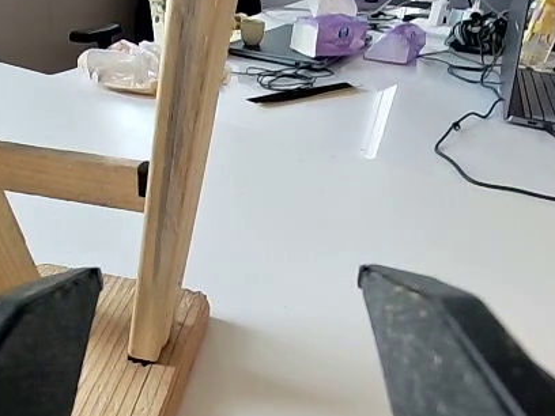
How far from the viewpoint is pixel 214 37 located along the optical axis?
0.132 meters

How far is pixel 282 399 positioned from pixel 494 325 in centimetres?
17.6

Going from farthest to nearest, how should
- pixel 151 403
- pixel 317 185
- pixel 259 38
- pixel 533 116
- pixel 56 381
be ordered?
pixel 259 38 > pixel 533 116 > pixel 317 185 > pixel 151 403 > pixel 56 381

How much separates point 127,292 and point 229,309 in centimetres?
6.9

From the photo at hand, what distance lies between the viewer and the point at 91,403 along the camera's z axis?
6.95 inches

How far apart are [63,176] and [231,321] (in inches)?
5.57

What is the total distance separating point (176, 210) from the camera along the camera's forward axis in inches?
6.15

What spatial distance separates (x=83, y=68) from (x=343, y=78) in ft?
1.362

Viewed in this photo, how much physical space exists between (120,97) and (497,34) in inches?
27.01

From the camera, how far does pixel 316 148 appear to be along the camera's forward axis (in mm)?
480

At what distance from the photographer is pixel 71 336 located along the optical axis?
8.1cm

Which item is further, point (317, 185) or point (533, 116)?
point (533, 116)

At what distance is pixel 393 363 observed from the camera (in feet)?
0.274

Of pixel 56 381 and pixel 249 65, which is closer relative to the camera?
pixel 56 381

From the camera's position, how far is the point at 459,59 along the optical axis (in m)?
0.830

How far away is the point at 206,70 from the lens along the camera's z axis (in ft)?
0.441

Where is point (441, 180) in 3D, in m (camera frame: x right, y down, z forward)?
(0.164, -0.027, 0.439)

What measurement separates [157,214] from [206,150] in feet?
0.101

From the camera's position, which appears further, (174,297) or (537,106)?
(537,106)

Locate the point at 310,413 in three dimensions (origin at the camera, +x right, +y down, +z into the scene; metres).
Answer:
(0.018, 0.109, 0.210)

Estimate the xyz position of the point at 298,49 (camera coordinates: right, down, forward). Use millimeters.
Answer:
(36, -290, 805)

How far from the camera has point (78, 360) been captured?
0.084 m

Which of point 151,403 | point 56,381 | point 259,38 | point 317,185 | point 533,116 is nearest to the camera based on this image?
point 56,381
